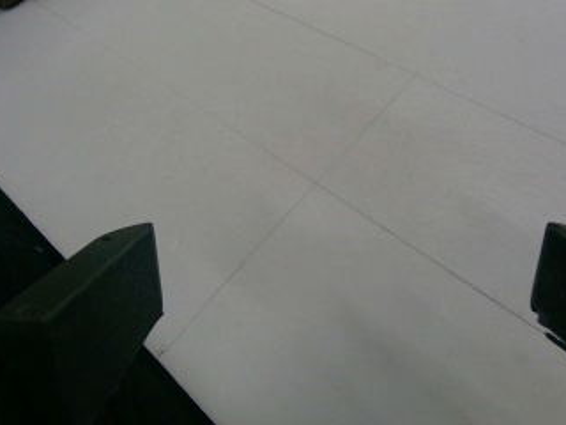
### Is the distance from the camera to the spot at (32, 22) smaller than the distance from the camera to the spot at (492, 45)?
no

### Quick one: depth of the spot at (156, 135) in mm?
approximately 232 mm

### Please estimate how far the spot at (335, 41) lies from the spot at (476, 406). Report lengths in mm.
approximately 215 mm

### If you stretched a string from the spot at (156, 135) straight to the spot at (32, 22), how long would it be in mm?
approximately 169 mm

### Is it the case that the spot at (423, 181) is closer to the camera than the spot at (335, 41)?
yes

### Give the depth of the spot at (504, 300) relative to the camera. Report lengths in mm.
approximately 157 mm

### Tell me if the spot at (476, 406) is nearer to the camera than 350 mm.
yes

